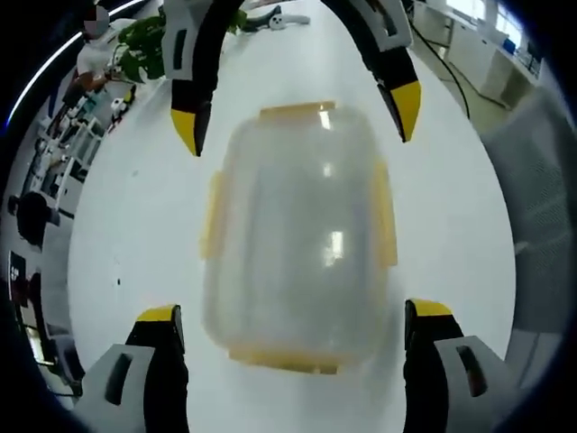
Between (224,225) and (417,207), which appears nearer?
(417,207)

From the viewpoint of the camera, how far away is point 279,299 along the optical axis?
6.34 inches

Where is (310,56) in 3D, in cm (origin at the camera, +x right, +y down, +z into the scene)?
(3.5, -32.0, 28.0)

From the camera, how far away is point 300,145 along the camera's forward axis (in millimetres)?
208

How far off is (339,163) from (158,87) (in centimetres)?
72.2

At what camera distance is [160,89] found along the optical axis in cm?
41.1

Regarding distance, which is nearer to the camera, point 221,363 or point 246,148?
point 221,363

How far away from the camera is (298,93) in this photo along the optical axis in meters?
0.24

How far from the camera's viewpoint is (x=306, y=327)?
148 millimetres

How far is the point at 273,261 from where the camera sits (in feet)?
0.57

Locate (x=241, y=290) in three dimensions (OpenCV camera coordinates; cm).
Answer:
(-5.0, 7.0, 17.0)

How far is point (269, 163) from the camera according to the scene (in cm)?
20.8

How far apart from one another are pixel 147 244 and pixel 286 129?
0.25 meters

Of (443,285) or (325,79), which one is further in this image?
(325,79)

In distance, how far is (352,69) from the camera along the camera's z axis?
0.24m

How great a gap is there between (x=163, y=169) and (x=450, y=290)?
411mm

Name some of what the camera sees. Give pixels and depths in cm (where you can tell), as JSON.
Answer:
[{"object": "clear plastic food container", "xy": [297, 235]}, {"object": "leafy plant", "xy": [145, 45]}, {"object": "white table", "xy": [451, 207], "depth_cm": 15.2}]

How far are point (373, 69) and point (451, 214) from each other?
16.3 cm
